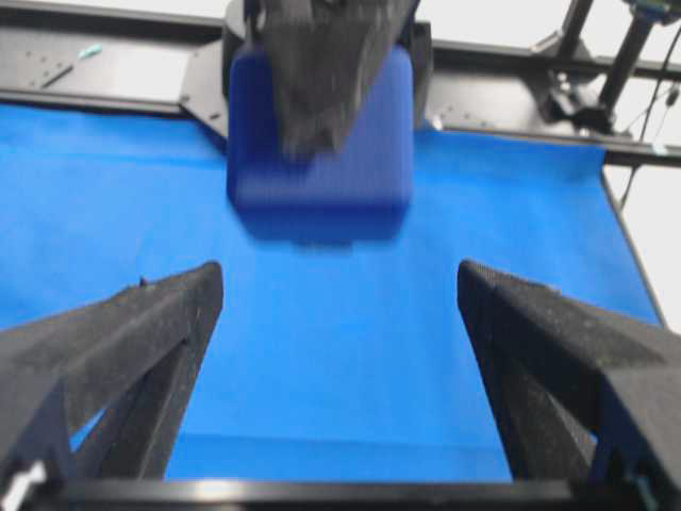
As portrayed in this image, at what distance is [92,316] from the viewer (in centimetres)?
11.7

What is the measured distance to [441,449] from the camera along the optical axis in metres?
0.441

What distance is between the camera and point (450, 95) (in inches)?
28.52

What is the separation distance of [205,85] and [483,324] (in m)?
0.551

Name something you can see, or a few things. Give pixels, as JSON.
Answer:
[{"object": "block", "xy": [319, 170]}]

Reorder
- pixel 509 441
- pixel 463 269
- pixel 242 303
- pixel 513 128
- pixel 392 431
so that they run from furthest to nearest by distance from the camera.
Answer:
pixel 513 128
pixel 242 303
pixel 392 431
pixel 463 269
pixel 509 441

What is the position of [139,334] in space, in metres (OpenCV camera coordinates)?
(-0.032, 0.014, 0.116)

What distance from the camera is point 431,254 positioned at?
56.1cm

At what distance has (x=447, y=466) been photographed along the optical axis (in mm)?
434

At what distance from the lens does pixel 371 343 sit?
0.495 m

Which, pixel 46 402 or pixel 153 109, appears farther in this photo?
pixel 153 109

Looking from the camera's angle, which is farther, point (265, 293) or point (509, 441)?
point (265, 293)

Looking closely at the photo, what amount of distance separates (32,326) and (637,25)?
0.703 m

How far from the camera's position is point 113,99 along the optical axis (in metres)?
0.634

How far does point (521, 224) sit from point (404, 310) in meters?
0.154

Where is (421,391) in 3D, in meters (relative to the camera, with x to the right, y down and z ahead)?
(0.065, 0.098, 0.471)

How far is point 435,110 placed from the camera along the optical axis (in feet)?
2.301

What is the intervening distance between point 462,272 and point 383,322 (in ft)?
1.155
